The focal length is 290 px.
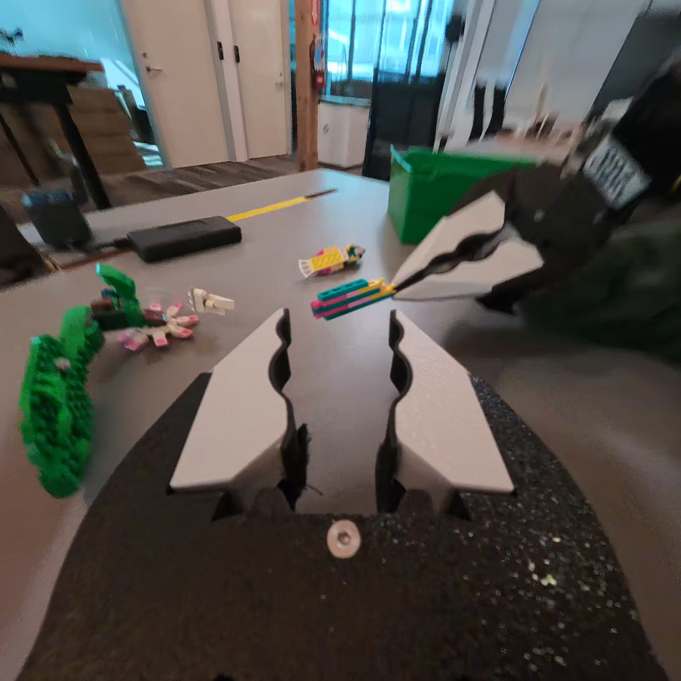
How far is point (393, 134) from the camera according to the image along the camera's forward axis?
6.472 feet

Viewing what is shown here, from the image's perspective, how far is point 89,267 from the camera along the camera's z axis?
329 mm

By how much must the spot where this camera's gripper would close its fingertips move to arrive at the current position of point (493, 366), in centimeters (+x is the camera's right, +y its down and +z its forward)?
(13.3, 3.8, 9.7)

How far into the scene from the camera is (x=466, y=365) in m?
0.248

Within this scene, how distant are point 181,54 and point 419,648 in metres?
4.769

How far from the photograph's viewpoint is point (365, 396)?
0.216 meters

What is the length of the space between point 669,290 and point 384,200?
1.638 feet

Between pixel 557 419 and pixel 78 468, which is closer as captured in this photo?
pixel 78 468

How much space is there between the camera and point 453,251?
0.633 ft

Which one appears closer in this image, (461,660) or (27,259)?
(461,660)

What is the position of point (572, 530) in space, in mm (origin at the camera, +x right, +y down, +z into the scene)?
(45, 36, 55)

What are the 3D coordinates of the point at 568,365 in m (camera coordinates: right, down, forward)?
(0.204, 0.022, 0.256)

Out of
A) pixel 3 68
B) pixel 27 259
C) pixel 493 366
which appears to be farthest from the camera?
pixel 3 68

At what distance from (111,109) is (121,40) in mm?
602

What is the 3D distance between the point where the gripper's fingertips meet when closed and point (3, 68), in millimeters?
1685

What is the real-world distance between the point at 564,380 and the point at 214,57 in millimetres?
4932

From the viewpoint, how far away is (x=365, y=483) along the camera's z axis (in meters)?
0.168

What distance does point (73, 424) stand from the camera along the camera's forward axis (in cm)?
14.9

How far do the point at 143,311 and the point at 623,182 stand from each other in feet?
1.179

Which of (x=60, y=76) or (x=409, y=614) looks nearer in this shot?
(x=409, y=614)

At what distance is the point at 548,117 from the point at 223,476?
11.222 feet

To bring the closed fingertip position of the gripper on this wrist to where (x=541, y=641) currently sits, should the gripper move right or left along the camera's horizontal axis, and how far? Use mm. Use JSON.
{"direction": "right", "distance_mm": 28}

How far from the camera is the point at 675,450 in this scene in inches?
7.71

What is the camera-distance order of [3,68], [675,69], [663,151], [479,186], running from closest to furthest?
1. [675,69]
2. [663,151]
3. [479,186]
4. [3,68]

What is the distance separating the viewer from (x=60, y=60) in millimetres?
1041

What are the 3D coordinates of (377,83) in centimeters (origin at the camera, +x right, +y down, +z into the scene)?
(23.2, -160.6, 178.8)

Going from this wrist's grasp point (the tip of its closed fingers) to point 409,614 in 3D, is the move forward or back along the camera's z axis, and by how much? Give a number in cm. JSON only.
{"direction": "back", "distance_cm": 11.1}
